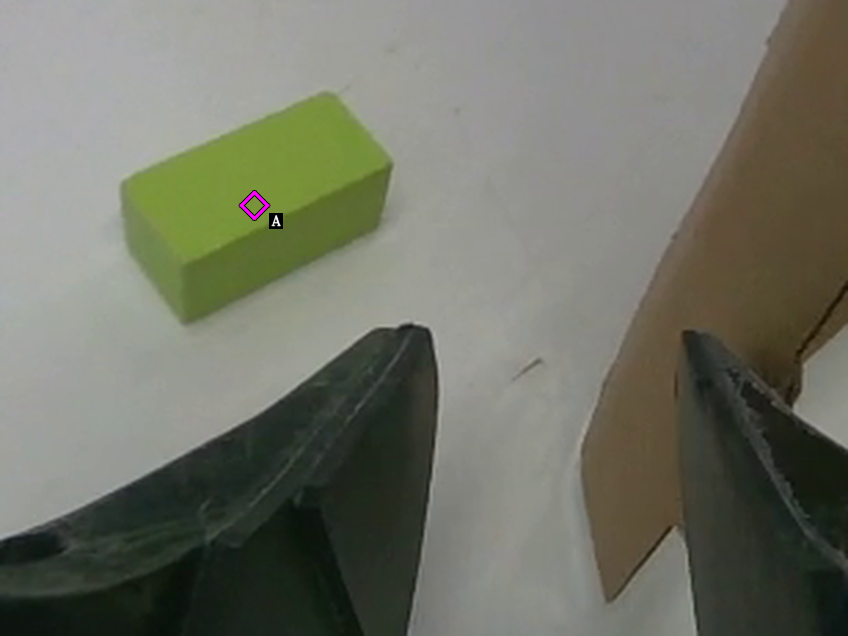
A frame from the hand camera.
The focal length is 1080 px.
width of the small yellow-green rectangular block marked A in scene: 0.032 meters
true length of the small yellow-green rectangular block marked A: 0.054 meters
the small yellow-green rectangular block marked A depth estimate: 0.219 meters
